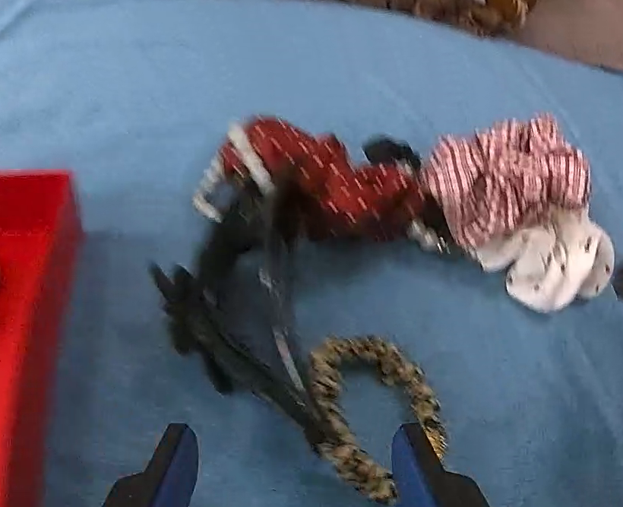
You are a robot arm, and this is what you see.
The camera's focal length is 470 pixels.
Between point (x=541, y=185) and point (x=66, y=197), the nearer to the camera turns out to be point (x=66, y=197).
A straight line from point (x=311, y=56) to point (x=374, y=179) would be 191 millimetres long.
Point (x=374, y=179) is at a depth of 181 millimetres.
The range from the camera to point (x=12, y=325) is 153 millimetres.
As far as I can tell, point (x=311, y=56) is 329 millimetres from the camera.
The estimated depth of point (x=26, y=66) from the camera is 273 millimetres.
Taking depth into account, point (x=387, y=494) and point (x=541, y=185) are 146 millimetres apart.
The depth at point (x=387, y=494) is 141 millimetres.
